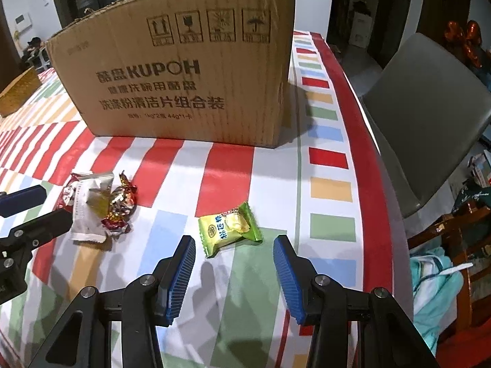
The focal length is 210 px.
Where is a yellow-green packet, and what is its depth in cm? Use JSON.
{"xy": [226, 228], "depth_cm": 14.2}
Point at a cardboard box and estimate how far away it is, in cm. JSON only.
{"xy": [192, 61], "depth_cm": 12.7}
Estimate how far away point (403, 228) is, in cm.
14.1
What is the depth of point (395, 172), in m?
0.465
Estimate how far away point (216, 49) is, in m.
0.117
